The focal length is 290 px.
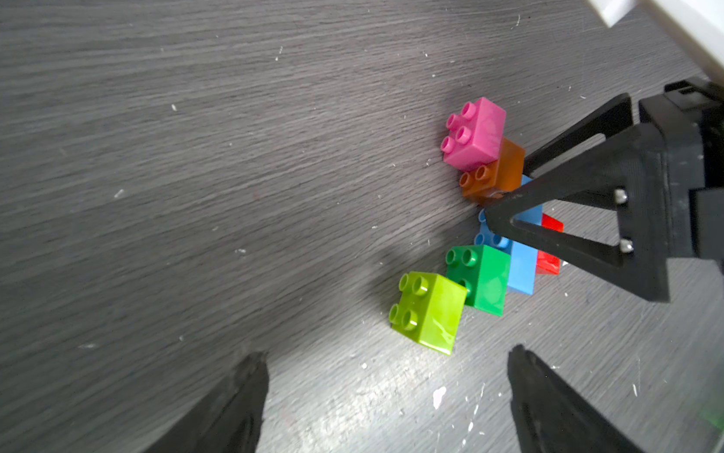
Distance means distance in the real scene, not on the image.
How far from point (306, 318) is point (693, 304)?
0.370m

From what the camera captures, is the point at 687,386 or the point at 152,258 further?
the point at 687,386

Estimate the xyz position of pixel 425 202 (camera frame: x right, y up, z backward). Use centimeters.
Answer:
(4.0, 1.4, -17.7)

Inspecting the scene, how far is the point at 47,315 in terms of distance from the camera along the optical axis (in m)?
0.120

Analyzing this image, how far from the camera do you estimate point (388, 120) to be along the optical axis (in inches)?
6.85

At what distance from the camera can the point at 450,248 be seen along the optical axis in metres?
0.179

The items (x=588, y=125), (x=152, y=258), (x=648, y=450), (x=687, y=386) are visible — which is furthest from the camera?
(x=687, y=386)

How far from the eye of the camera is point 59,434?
119mm

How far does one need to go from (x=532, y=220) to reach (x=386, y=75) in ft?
0.394

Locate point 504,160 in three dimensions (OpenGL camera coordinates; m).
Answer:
(0.084, 0.037, -0.162)

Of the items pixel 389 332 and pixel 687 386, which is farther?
pixel 687 386

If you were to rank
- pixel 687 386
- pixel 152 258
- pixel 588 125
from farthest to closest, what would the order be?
pixel 687 386 > pixel 588 125 > pixel 152 258

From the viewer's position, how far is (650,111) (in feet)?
0.332

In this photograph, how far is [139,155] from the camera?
13.3 cm

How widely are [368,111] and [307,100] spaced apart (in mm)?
36

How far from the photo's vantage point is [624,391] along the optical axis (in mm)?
218

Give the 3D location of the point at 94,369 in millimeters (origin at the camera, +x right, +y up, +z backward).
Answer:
(-100, -50, -123)

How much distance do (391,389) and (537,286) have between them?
0.122 meters

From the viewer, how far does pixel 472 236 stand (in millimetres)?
186

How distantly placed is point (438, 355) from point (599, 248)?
3.85 inches

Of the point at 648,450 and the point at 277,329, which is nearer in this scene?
the point at 277,329

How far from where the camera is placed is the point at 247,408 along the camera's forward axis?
0.299 ft

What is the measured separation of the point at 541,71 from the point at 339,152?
0.193 m
